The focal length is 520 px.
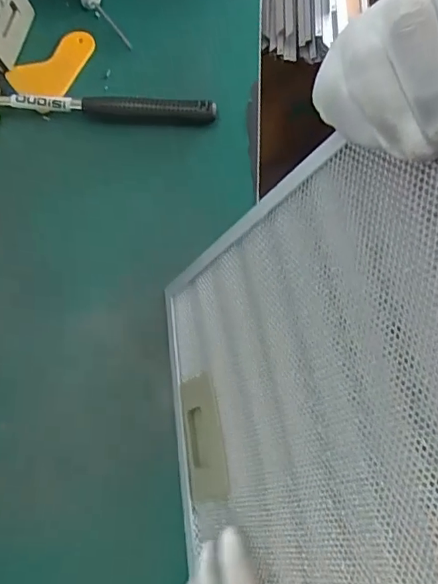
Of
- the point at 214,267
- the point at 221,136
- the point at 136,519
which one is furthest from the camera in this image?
the point at 221,136

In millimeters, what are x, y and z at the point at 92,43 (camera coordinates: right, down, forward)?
(-138, -271, 562)

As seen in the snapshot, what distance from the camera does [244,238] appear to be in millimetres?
359

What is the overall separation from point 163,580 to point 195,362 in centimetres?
17.5

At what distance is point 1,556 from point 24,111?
1.326ft

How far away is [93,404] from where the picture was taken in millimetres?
448

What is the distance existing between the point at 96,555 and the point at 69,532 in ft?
0.094

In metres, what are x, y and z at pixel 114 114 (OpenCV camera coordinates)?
(-0.105, -0.179, 0.522)

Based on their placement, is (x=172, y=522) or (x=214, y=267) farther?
(x=172, y=522)

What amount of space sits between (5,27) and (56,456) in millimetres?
434

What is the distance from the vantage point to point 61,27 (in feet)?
1.906

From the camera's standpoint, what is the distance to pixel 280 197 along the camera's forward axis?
323 millimetres

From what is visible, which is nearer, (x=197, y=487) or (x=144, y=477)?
(x=197, y=487)

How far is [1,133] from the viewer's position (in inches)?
20.80

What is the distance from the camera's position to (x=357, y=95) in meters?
0.223

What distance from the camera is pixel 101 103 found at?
0.519m

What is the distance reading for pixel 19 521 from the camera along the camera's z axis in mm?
430

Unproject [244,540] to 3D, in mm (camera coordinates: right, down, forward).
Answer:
(16, 157, 338)

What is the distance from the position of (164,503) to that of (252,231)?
0.244 m

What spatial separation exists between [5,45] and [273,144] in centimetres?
69.0

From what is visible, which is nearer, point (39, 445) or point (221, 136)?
point (39, 445)

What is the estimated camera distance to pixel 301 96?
1031mm

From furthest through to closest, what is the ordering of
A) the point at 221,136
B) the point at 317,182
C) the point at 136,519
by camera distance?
the point at 221,136
the point at 136,519
the point at 317,182
